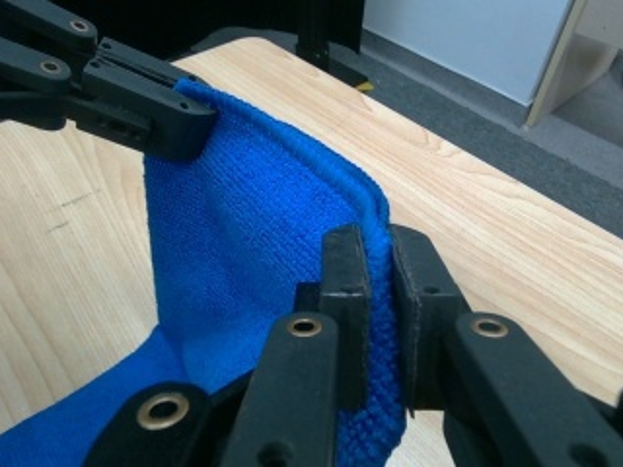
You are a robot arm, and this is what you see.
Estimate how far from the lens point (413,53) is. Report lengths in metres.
Depth: 1.584 metres.

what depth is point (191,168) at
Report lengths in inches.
The depth is 5.8 inches.

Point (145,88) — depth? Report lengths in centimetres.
About 13.6 centimetres.

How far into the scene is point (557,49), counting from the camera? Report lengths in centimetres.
Its depth is about 119.5 centimetres.

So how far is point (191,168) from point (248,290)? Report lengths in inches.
The distance is about 1.8 inches.

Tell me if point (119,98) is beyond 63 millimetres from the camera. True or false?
true

